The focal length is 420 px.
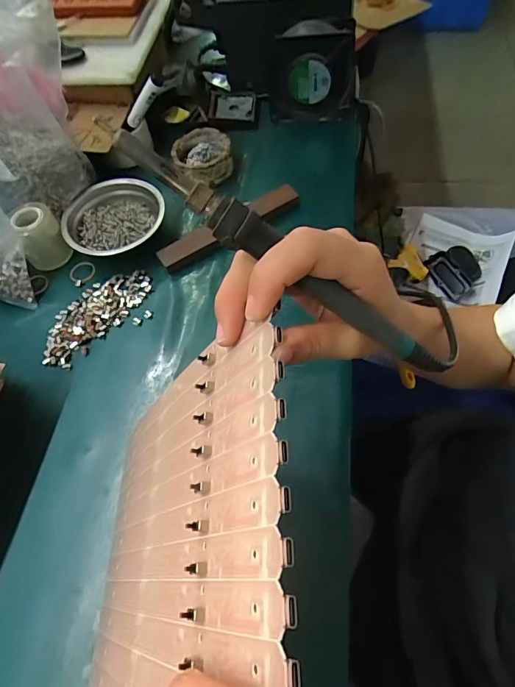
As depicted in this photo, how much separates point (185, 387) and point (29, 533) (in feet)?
0.850

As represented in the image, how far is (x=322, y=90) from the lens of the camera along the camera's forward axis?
0.599m

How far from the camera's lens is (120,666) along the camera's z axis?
0.251m

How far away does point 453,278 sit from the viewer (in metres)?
0.900

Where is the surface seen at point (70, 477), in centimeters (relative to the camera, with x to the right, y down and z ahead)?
(-18.2, 13.0, 41.0)

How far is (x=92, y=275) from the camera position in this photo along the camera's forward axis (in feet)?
1.790

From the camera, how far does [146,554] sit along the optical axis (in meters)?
0.254

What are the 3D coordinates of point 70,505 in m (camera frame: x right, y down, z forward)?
(-0.178, 0.154, 0.400)

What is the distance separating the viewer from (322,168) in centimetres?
74.5

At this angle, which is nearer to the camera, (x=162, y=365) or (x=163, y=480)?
(x=163, y=480)

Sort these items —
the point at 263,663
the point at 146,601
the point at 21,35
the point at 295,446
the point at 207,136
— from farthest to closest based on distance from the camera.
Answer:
the point at 207,136, the point at 21,35, the point at 295,446, the point at 146,601, the point at 263,663

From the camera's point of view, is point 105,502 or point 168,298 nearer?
point 105,502

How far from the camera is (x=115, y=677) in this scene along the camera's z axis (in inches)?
9.97

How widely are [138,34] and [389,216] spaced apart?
24.13 inches

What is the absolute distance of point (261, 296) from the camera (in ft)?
0.605

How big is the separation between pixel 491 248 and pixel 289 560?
0.969m

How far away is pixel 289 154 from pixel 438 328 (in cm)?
50.5

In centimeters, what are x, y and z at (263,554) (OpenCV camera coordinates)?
(0.2, 7.5, 15.0)

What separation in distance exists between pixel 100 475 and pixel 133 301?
0.205 meters

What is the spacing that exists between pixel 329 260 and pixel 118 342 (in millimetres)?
356

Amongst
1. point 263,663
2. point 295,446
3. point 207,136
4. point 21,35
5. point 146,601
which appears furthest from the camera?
point 207,136

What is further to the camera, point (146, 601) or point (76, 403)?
point (76, 403)

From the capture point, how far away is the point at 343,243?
7.64 inches
